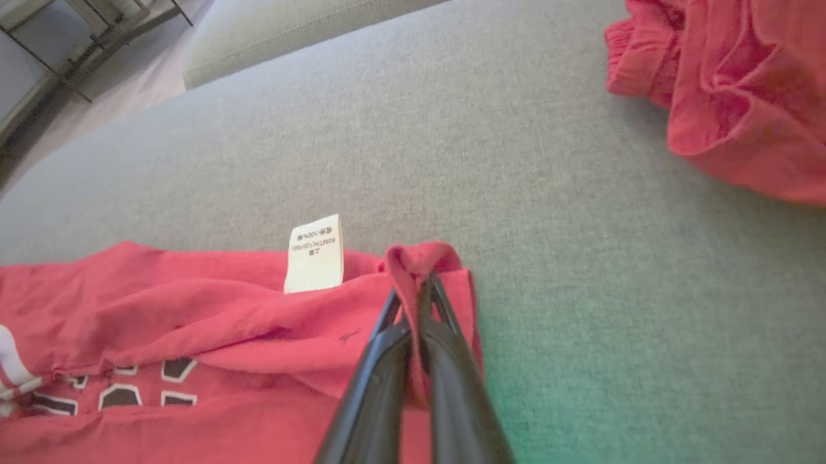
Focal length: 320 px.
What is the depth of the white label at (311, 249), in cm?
14.1
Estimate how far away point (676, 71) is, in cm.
12.9
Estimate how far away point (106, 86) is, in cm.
171.1
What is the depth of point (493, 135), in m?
0.180
